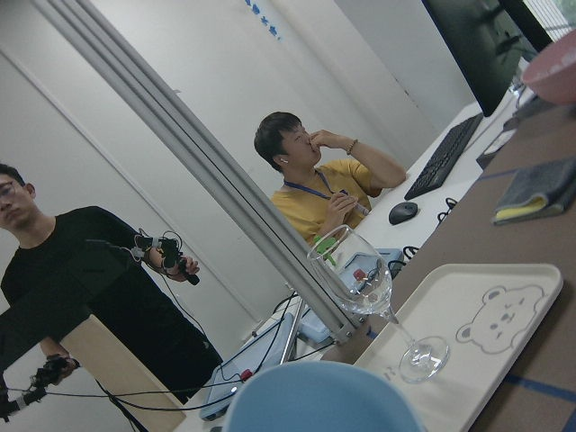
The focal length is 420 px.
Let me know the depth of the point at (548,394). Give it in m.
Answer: 0.369 m.
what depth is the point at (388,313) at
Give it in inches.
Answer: 19.7 in.
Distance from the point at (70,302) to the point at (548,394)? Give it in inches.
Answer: 42.4 in.
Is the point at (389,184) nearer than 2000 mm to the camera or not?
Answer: Yes.
